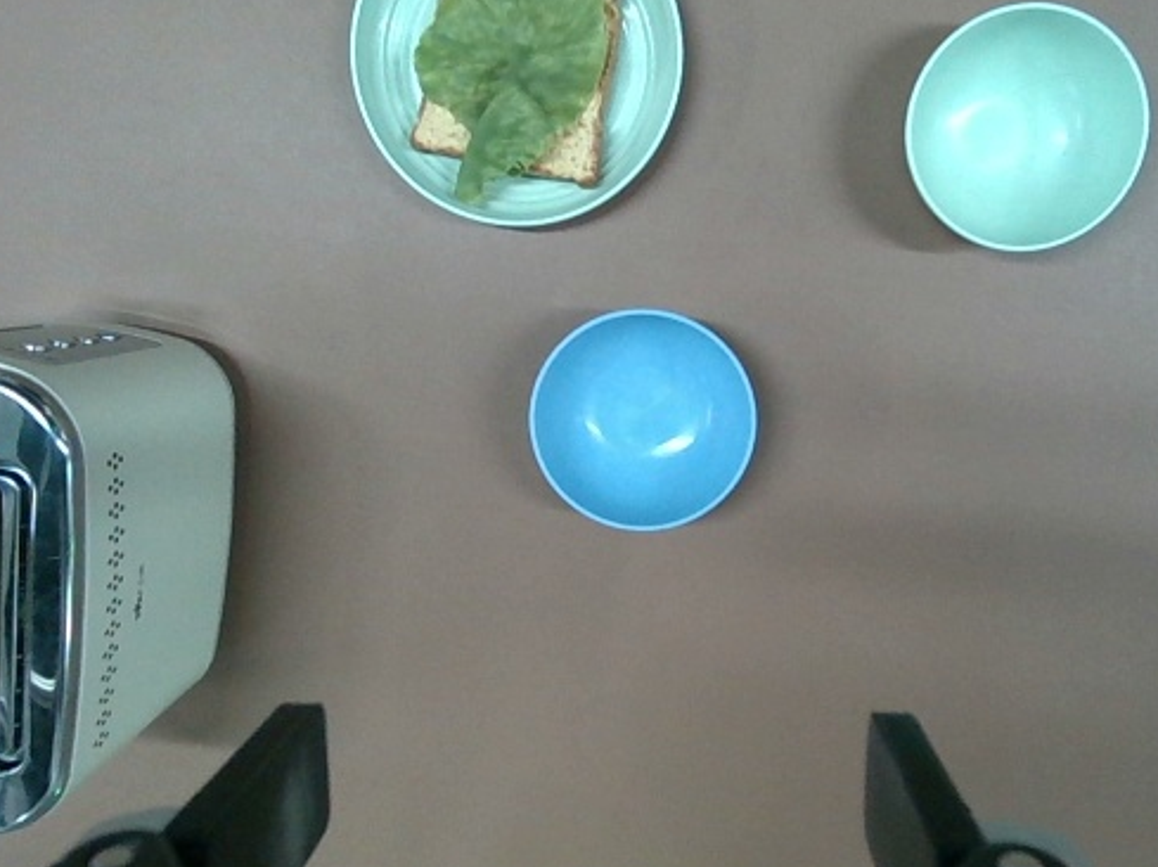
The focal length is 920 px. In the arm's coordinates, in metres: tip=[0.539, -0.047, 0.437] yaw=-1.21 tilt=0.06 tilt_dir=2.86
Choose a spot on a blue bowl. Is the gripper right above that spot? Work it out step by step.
Blue bowl: pixel (640, 418)
Where the gripper would land: (665, 420)
Error right in the picture ≈ -0.016 m
Error up in the picture ≈ 0.001 m
Picture right, in the arm's axes = (cos(yaw), sin(yaw)) = (cos(-1.21), sin(-1.21)) = (0.353, -0.936)
Picture up, in the arm's axes = (-sin(yaw), cos(yaw)) = (0.936, 0.353)
Move = error right × picture right + error up × picture up = -0.016 × (0.353, -0.936) + 0.001 × (0.936, 0.353) = (-0.005, 0.015) m
New position = tip + move = (0.539, -0.047) + (-0.005, 0.015) = (0.534, -0.032) m
Distance to move = √((-0.005)² + 0.015²) = 0.016 m
Lined up (within 0.02 m)? 0.016 < 0.02, so yes
